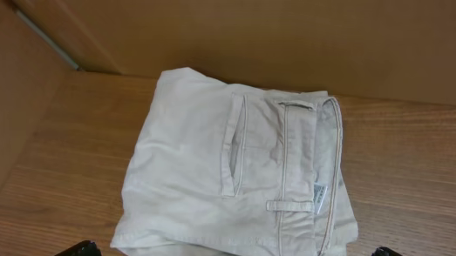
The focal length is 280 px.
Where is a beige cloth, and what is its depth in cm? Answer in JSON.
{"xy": [238, 151], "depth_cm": 37.3}
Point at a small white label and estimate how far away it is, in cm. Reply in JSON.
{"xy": [319, 188], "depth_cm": 34.9}
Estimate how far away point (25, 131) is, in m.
0.469
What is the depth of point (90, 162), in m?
0.439
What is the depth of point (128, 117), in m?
0.468
